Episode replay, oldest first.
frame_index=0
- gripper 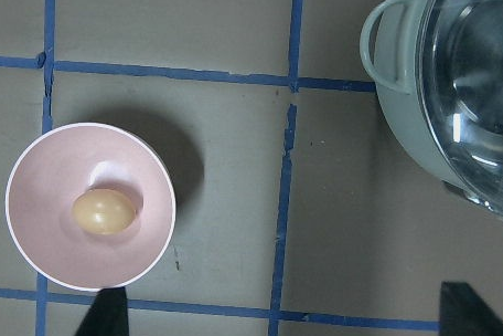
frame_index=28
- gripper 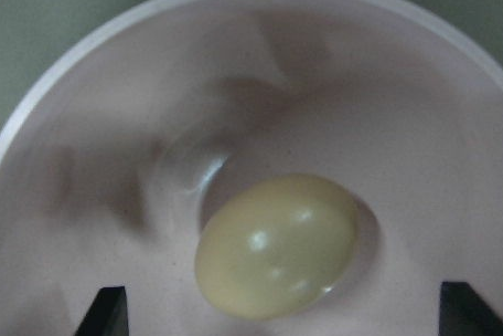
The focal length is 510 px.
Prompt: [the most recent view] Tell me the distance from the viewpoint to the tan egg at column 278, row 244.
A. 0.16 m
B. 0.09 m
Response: A.

